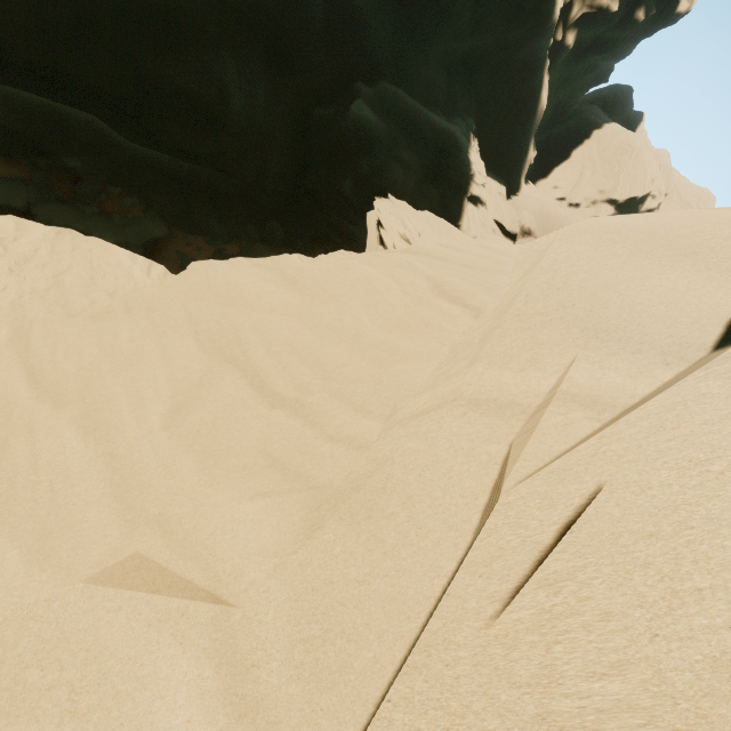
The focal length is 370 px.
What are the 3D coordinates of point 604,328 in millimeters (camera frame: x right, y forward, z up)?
(1612, 2463, 250)

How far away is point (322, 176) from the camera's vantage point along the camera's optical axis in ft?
84.4

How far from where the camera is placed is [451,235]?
21.5 m

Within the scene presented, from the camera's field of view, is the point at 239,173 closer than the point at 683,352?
No

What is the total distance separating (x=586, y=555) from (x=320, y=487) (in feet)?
7.04

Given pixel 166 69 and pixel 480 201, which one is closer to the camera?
pixel 166 69

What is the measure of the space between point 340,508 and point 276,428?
1882mm

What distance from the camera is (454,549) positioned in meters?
1.95

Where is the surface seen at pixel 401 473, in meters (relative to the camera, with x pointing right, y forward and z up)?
(0.23, 2.34, -0.69)

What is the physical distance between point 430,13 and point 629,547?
35.3 metres

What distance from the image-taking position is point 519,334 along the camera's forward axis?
9.01 ft

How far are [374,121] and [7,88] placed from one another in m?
18.8

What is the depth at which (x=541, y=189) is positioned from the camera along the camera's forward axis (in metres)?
48.3

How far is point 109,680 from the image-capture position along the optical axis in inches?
73.2

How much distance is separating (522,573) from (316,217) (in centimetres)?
3123

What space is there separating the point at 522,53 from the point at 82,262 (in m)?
41.1

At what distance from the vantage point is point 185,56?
17938mm

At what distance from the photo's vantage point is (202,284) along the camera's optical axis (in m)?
7.45

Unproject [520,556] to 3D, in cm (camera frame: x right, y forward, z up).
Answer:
(60, 143, -75)

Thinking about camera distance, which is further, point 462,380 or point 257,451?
point 257,451

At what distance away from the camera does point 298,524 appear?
101 inches

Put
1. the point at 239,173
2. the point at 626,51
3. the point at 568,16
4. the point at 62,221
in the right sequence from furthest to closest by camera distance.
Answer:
1. the point at 626,51
2. the point at 568,16
3. the point at 239,173
4. the point at 62,221

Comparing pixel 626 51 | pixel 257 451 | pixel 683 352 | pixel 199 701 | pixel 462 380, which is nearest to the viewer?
pixel 199 701
